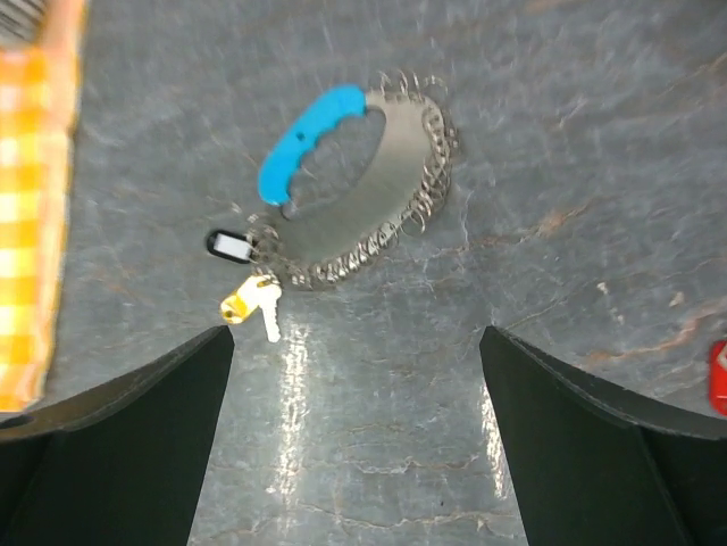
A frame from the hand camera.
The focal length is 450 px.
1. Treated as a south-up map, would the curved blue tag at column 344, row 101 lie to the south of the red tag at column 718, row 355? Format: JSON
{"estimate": "yes"}
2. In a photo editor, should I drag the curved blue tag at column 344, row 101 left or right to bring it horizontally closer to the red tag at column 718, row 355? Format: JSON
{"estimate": "right"}
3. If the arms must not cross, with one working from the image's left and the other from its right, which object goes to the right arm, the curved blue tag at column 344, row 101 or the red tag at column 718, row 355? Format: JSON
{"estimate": "the red tag"}
